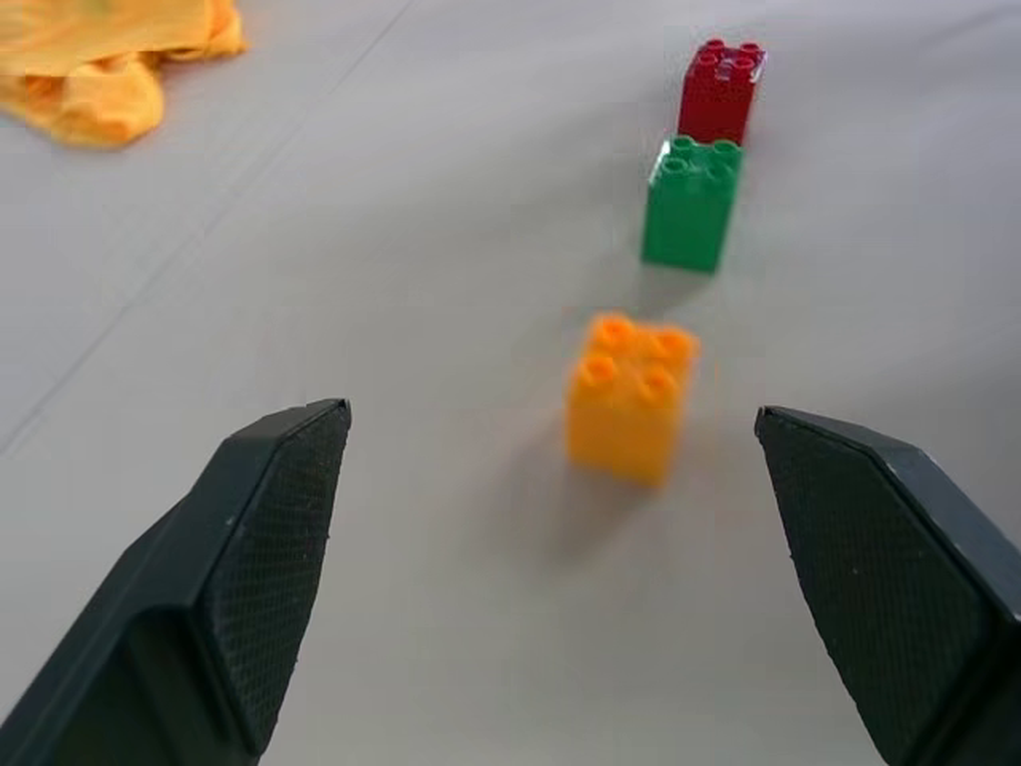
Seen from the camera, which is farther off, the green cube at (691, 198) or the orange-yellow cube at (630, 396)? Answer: green cube
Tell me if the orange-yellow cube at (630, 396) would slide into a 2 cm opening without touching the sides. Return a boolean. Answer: False
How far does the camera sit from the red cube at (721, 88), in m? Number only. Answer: 0.259
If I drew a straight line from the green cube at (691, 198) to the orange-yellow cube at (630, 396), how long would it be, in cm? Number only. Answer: 9.2
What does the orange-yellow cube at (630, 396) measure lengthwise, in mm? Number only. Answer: 47
